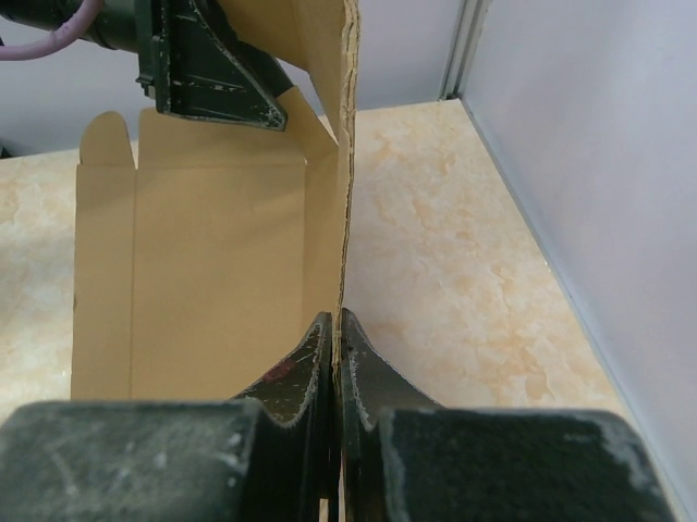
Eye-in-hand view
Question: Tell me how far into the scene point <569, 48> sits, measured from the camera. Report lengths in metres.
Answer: 0.460 m

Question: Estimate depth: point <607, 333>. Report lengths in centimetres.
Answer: 47.6 cm

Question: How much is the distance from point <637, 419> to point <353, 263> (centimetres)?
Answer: 34.8 cm

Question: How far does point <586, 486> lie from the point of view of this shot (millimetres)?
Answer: 30 mm

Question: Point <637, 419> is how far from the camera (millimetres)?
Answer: 438 mm

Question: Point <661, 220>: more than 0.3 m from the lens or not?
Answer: yep

